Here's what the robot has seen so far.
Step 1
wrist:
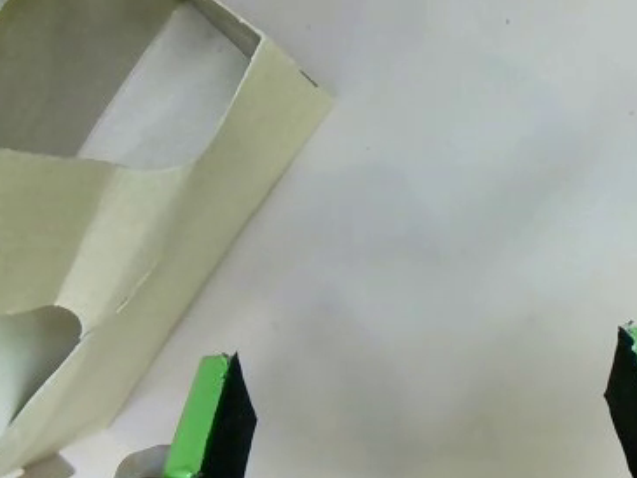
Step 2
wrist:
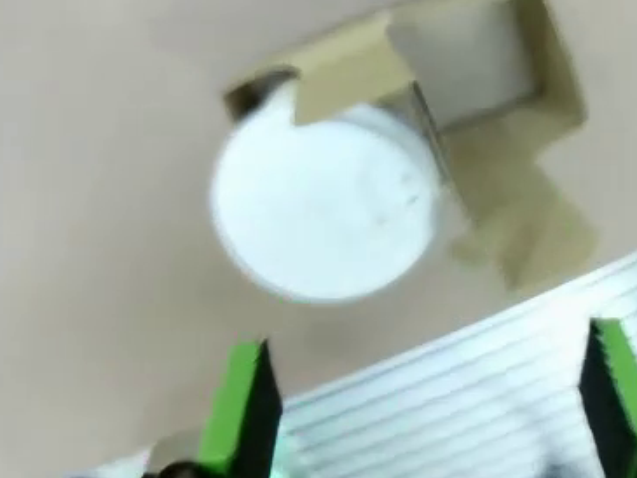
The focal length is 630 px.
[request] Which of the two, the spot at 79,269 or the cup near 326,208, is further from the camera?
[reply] spot at 79,269
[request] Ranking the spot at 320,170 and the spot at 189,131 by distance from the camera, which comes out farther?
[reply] spot at 189,131
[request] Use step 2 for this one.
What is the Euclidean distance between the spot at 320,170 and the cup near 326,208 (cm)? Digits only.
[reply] 1.6
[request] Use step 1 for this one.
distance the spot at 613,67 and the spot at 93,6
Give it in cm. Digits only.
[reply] 20.2
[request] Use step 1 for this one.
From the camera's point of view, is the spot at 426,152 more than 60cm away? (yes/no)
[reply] No.
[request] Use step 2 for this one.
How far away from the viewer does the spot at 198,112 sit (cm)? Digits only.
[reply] 41.5
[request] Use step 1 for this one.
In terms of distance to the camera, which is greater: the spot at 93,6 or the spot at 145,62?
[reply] spot at 145,62
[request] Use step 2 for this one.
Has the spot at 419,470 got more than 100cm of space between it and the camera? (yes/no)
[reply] No.
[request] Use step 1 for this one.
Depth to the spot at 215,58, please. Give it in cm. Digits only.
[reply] 26.1
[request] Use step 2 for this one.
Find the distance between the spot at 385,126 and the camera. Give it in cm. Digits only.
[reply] 23.1
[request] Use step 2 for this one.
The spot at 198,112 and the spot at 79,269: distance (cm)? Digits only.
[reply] 15.7
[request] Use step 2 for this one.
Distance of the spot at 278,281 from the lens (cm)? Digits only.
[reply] 26.1
